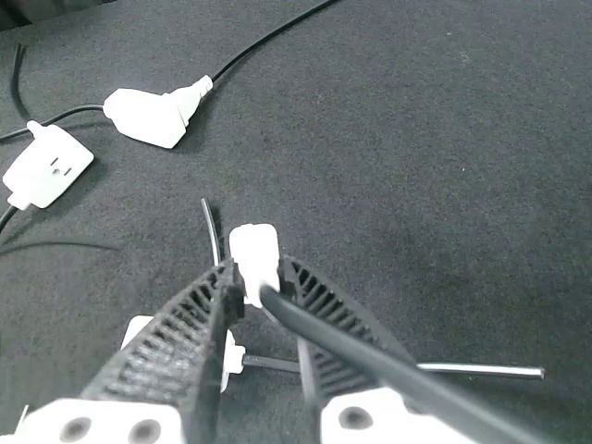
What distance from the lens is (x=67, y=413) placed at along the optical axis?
0.074m

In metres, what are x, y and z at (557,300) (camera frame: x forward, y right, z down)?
(0.191, 0.121, 0.038)

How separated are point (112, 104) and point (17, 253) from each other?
0.112 meters

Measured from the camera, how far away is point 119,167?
0.922 ft

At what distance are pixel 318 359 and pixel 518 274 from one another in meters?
0.148

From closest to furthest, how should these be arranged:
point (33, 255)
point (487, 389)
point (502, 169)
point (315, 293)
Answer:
point (315, 293) → point (487, 389) → point (502, 169) → point (33, 255)

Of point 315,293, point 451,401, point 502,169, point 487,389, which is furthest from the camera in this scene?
point 502,169

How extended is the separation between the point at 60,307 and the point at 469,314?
8.53 inches

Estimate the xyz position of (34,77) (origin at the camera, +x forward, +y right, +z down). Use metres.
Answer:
(0.349, -0.212, -0.114)

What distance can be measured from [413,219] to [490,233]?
0.038m

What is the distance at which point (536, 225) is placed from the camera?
0.210 m

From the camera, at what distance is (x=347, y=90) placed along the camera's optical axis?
277mm

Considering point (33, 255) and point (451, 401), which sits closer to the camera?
point (451, 401)

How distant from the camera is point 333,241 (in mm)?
226

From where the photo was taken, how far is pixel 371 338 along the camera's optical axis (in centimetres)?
9.7

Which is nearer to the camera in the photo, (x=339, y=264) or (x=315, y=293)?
(x=315, y=293)

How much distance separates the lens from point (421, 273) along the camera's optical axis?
0.685 feet

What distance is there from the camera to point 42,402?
0.214 metres

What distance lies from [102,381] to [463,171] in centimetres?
20.6

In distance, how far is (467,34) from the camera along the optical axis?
11.04 inches

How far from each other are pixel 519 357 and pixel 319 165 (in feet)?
0.463

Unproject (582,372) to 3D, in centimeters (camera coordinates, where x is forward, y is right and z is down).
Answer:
(17.6, 12.2, 6.6)
